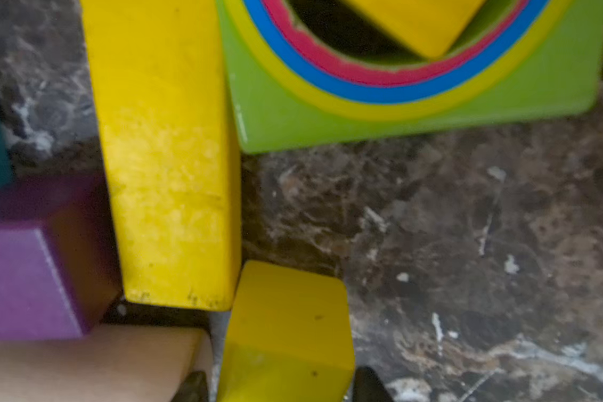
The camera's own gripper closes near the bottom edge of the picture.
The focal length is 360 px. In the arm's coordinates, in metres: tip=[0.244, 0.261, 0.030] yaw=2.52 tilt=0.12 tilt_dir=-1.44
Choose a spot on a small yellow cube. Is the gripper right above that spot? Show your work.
Small yellow cube: at (285, 310)
Going straight down, the gripper lands at: (281, 388)
Gap right in the picture ≈ 0.001 m
Gap up in the picture ≈ 0.021 m
Picture right, in the arm's axes = (cos(yaw), sin(yaw)) = (cos(2.52), sin(2.52)) = (-0.813, 0.582)
Picture up, in the arm's axes = (-sin(yaw), cos(yaw)) = (-0.582, -0.813)
Move = gap right × picture right + gap up × picture up = 0.001 × (-0.813, 0.582) + 0.021 × (-0.582, -0.813) = (-0.013, -0.016) m
Goal = tip + move = (0.244, 0.261) + (-0.013, -0.016) = (0.231, 0.245) m
Length of the move = √((-0.013)² + (-0.016)²) = 0.021 m
Lined up (within 0.02 m)? 0.021 ≥ 0.02, so no
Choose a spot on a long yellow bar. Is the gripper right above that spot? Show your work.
Long yellow bar: at (164, 88)
Going straight down, the gripper lands at: (281, 388)
Gap right in the picture ≈ -0.025 m
Gap up in the picture ≈ 0.072 m
Picture right, in the arm's axes = (cos(yaw), sin(yaw)) = (cos(2.52), sin(2.52)) = (-0.813, 0.582)
Picture up, in the arm's axes = (-sin(yaw), cos(yaw)) = (-0.582, -0.813)
Move = gap right × picture right + gap up × picture up = -0.025 × (-0.813, 0.582) + 0.072 × (-0.582, -0.813) = (-0.022, -0.073) m
Goal = tip + move = (0.244, 0.261) + (-0.022, -0.073) = (0.222, 0.188) m
Length of the move = √((-0.022)² + (-0.073)²) = 0.076 m
Lined up (within 0.02 m)? 0.076 ≥ 0.02, so no
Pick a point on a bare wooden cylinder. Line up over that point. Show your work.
Bare wooden cylinder: at (85, 387)
Going straight down, the gripper lands at: (281, 388)
Gap right in the picture ≈ -0.052 m
Gap up in the picture ≈ 0.000 m
Picture right, in the arm's axes = (cos(yaw), sin(yaw)) = (cos(2.52), sin(2.52)) = (-0.813, 0.582)
Picture up, in the arm's axes = (-sin(yaw), cos(yaw)) = (-0.582, -0.813)
Move = gap right × picture right + gap up × picture up = -0.052 × (-0.813, 0.582) + 0.000 × (-0.582, -0.813) = (0.042, -0.030) m
Goal = tip + move = (0.244, 0.261) + (0.042, -0.030) = (0.286, 0.231) m
Length of the move = √(0.042² + (-0.030)²) = 0.052 m
Lined up before the move (within 0.02 m)? 0.052 ≥ 0.02, so no
